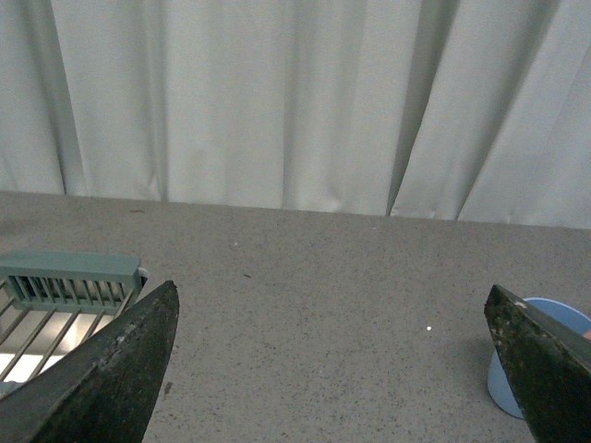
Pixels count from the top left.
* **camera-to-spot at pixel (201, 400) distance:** 35.7 cm
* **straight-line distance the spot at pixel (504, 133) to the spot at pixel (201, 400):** 56.0 cm
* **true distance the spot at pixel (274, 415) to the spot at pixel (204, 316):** 15.1 cm
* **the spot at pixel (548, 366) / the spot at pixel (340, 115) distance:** 53.7 cm
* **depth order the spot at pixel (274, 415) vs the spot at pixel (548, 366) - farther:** The spot at pixel (274, 415)
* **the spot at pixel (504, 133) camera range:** 56.5 cm
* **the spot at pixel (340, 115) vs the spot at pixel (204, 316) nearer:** The spot at pixel (204, 316)
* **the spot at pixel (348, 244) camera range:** 58.9 cm
